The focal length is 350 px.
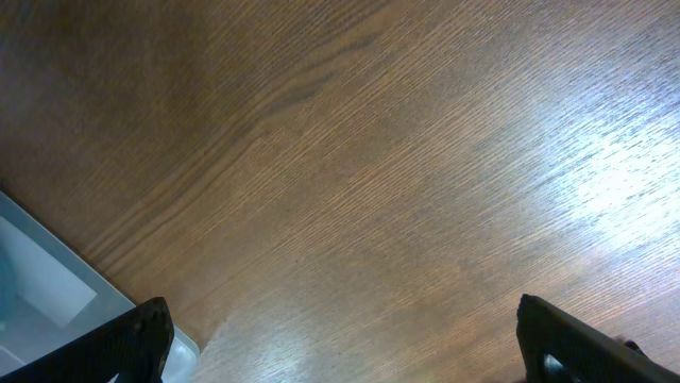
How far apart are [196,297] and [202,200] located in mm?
100

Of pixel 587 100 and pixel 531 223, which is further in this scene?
pixel 531 223

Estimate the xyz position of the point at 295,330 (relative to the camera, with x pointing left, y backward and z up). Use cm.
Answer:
(3.8, -31.9, -13.0)

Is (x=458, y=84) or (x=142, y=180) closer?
(x=458, y=84)

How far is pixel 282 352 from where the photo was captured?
33.1 cm

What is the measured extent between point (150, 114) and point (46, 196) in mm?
133

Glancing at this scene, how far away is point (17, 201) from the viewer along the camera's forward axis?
302 mm

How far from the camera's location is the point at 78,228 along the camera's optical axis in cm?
30.5

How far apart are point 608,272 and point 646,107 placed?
0.411 ft

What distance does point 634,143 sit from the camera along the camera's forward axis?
0.229 m

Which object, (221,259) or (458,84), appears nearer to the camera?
(458,84)

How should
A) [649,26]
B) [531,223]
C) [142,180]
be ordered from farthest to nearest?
[142,180] → [531,223] → [649,26]

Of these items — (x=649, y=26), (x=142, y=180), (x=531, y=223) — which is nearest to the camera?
(x=649, y=26)

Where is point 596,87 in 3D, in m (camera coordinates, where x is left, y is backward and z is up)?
(-0.167, -0.220, 0.066)

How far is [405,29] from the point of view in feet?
0.721

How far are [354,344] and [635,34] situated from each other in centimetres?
30.8

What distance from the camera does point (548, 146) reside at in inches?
9.28

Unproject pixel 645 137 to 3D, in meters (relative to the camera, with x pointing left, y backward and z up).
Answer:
(-0.205, -0.227, 0.035)

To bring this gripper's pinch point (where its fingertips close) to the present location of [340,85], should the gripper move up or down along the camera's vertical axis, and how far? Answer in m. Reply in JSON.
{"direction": "up", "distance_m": 0.106}

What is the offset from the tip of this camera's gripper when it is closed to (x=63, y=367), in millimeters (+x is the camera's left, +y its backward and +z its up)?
(51, 31, 2)

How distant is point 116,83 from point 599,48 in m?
0.329

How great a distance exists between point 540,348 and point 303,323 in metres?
0.262

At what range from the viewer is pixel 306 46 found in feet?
0.755

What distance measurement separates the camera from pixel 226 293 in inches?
12.29

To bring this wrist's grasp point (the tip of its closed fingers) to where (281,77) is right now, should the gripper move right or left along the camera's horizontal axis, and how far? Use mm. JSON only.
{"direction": "left", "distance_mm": 39}

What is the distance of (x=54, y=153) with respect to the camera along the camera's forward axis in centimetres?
28.1

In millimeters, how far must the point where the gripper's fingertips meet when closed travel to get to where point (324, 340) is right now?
248
